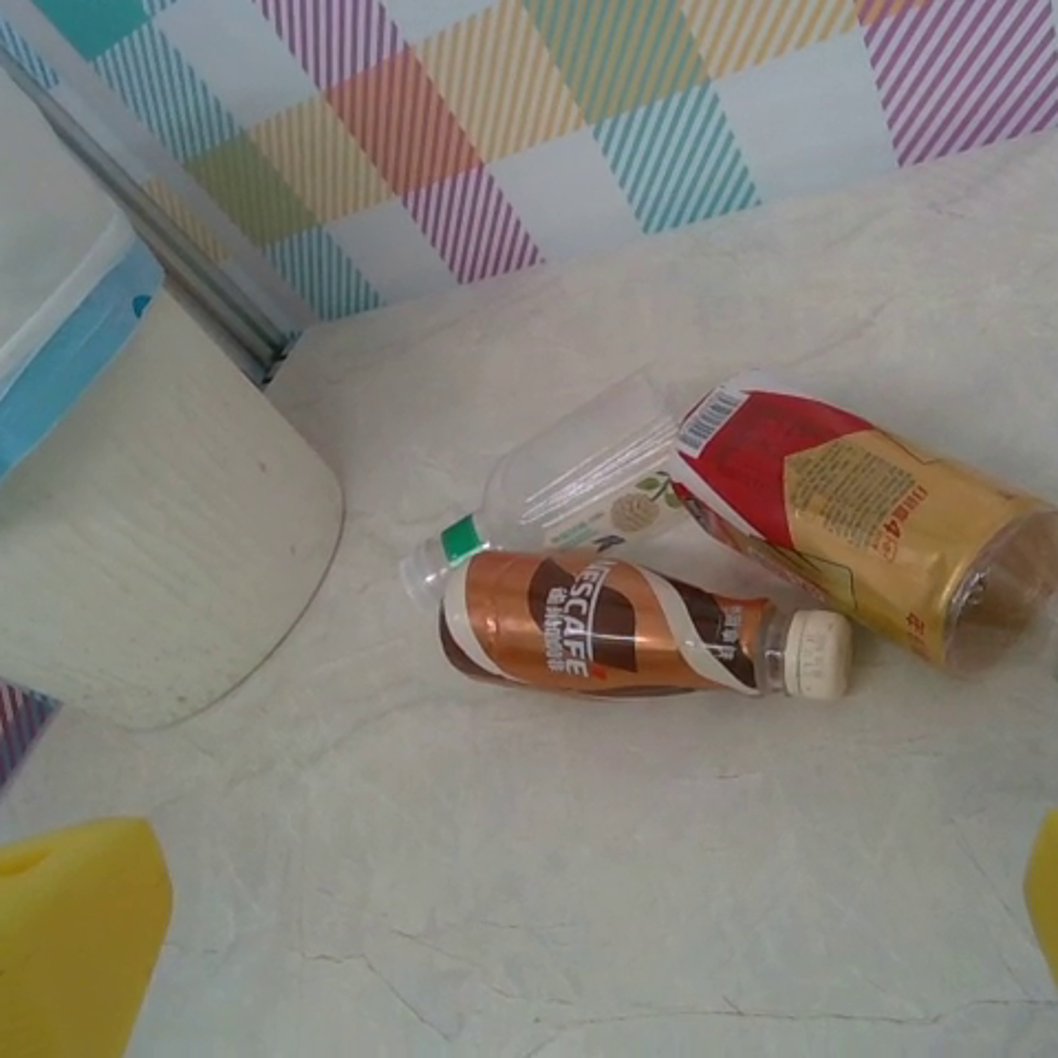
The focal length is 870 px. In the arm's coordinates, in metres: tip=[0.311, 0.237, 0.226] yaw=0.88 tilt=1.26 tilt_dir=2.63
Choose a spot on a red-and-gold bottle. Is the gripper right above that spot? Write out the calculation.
Red-and-gold bottle: pixel (876, 516)
Spot straight below the gripper: below the picture
Error right in the picture ≈ 0.029 m
Error up in the picture ≈ 0.161 m
Picture right, in the arm's axes = (cos(yaw), sin(yaw)) = (cos(0.88), sin(0.88)) = (0.637, 0.771)
Picture up, in the arm's axes = (-sin(yaw), cos(yaw)) = (-0.771, 0.637)
Move = error right × picture right + error up × picture up = 0.029 × (0.637, 0.771) + 0.161 × (-0.771, 0.637) = (-0.106, 0.125) m
Goal = tip + move = (0.311, 0.237) + (-0.106, 0.125) = (0.205, 0.362) m
Distance to move = √((-0.106)² + 0.125²) = 0.164 m
Lined up (within 0.02 m)? 0.164 ≥ 0.02, so no
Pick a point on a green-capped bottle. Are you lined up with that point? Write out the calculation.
Green-capped bottle: pixel (547, 490)
Spot straight below the gripper: below the picture
Error right in the picture ≈ -0.102 m
Error up in the picture ≈ 0.244 m
Picture right, in the arm's axes = (cos(yaw), sin(yaw)) = (cos(0.88), sin(0.88)) = (0.637, 0.771)
Picture up, in the arm's axes = (-sin(yaw), cos(yaw)) = (-0.771, 0.637)
Move = error right × picture right + error up × picture up = -0.102 × (0.637, 0.771) + 0.244 × (-0.771, 0.637) = (-0.253, 0.077) m
Goal = tip + move = (0.311, 0.237) + (-0.253, 0.077) = (0.058, 0.314) m
Distance to move = √((-0.253)² + 0.077²) = 0.264 m
Lined up (within 0.02 m)? 0.264 ≥ 0.02, so no
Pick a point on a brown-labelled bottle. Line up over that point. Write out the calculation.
Brown-labelled bottle: pixel (616, 624)
Spot straight below the gripper: below the picture
Error right in the picture ≈ -0.073 m
Error up in the picture ≈ 0.162 m
Picture right, in the arm's axes = (cos(yaw), sin(yaw)) = (cos(0.88), sin(0.88)) = (0.637, 0.771)
Picture up, in the arm's axes = (-sin(yaw), cos(yaw)) = (-0.771, 0.637)
Move = error right × picture right + error up × picture up = -0.073 × (0.637, 0.771) + 0.162 × (-0.771, 0.637) = (-0.171, 0.047) m
Goal = tip + move = (0.311, 0.237) + (-0.171, 0.047) = (0.140, 0.284) m
Distance to move = √((-0.171)² + 0.047²) = 0.177 m
Lined up to begin with (within 0.02 m)? 0.177 ≥ 0.02, so no
